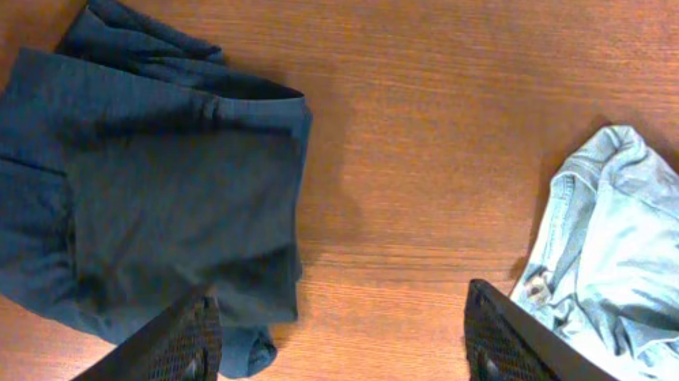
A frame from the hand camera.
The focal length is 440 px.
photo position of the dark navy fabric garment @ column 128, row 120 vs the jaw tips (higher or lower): higher
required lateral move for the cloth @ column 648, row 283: right
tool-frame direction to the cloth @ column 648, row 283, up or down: down
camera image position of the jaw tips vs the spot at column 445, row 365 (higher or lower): higher
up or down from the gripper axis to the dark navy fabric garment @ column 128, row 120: down
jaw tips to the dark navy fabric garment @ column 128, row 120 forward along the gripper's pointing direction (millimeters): 251
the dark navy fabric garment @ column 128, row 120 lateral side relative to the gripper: left
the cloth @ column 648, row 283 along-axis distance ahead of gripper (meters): 0.215
